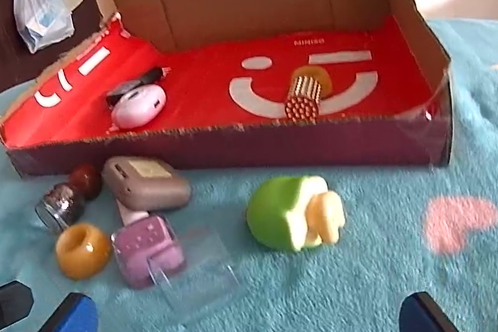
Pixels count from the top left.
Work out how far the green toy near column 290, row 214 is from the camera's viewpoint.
170 millimetres
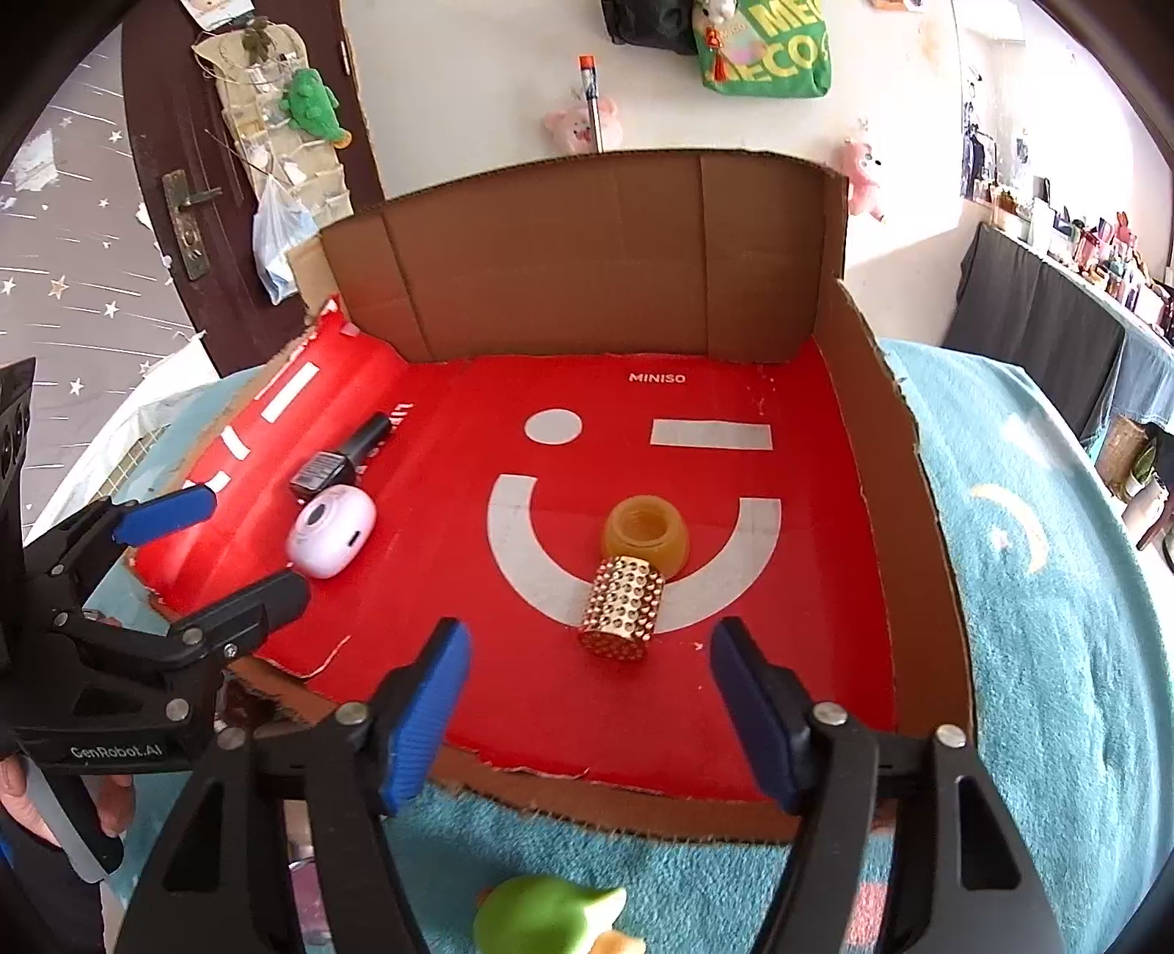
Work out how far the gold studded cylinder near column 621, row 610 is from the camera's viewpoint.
147 millimetres
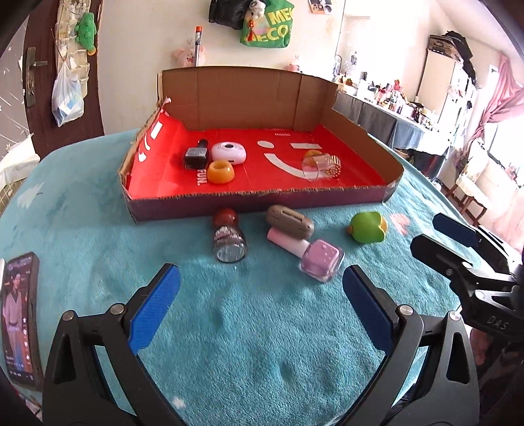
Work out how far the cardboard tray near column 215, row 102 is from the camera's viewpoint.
359 millimetres
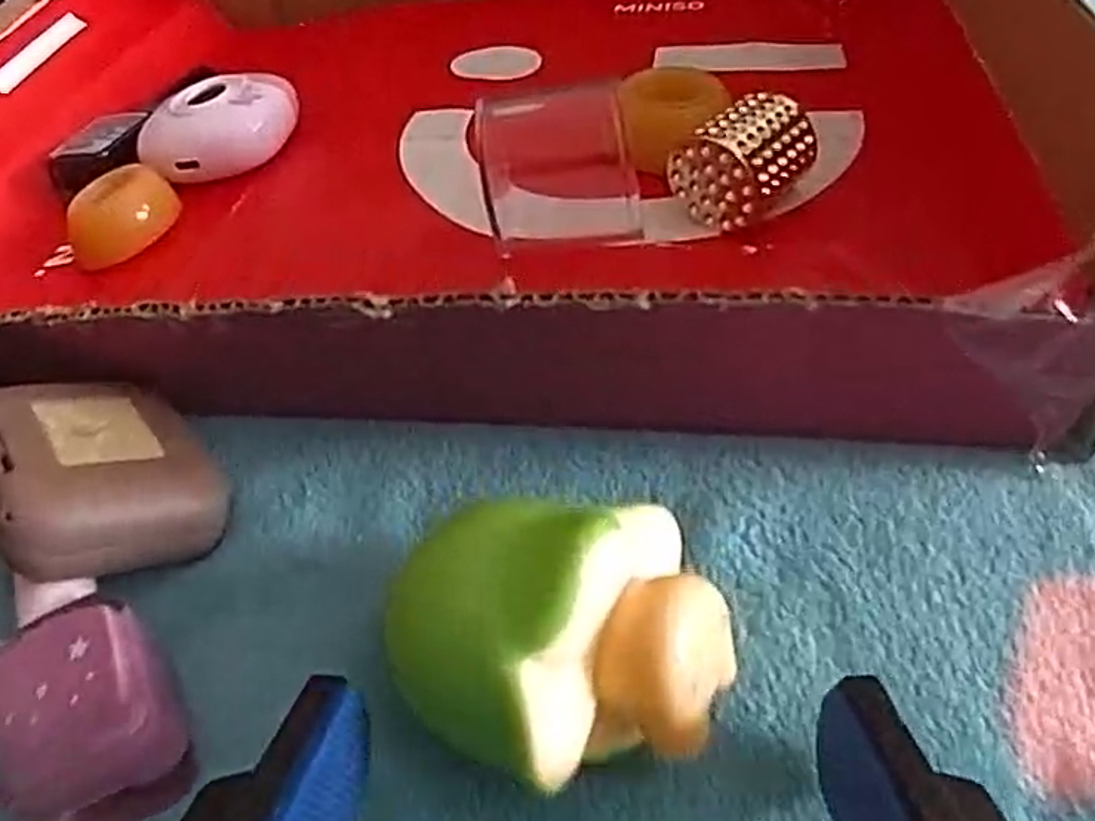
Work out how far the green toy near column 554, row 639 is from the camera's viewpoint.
111 millimetres
